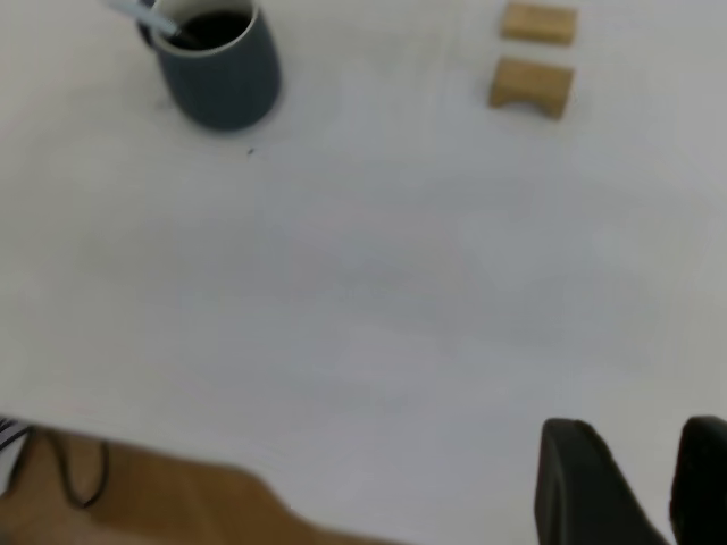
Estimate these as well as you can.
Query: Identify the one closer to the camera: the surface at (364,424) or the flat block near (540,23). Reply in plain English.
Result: Between the surface at (364,424) and the flat block near (540,23), the lens is nearest to the surface at (364,424).
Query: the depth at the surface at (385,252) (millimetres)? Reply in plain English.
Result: From the viewpoint of this photo, the surface at (385,252) is 526 millimetres away.
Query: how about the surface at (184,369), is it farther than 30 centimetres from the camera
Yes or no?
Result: yes
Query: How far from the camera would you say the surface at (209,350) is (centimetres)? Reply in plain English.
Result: From the viewpoint of this photo, the surface at (209,350) is 50.0 centimetres away.
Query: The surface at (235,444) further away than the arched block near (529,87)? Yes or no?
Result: no
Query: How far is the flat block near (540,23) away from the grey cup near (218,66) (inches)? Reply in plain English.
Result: From the flat block near (540,23) to the grey cup near (218,66) it is 11.1 inches.
